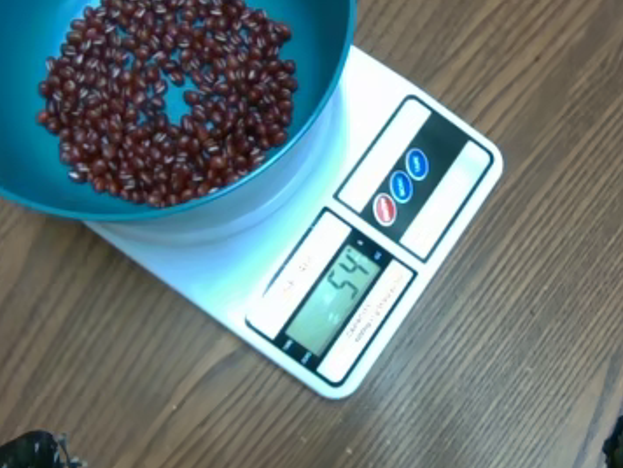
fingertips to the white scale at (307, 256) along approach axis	17.4 centimeters
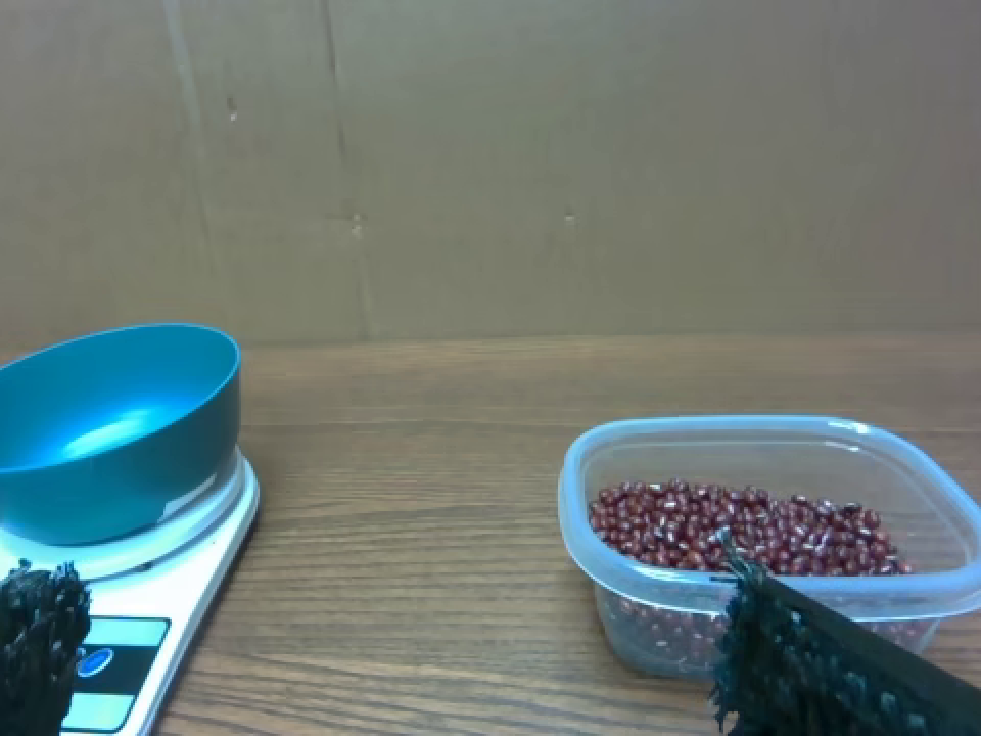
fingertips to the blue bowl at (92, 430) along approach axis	30.6 centimeters
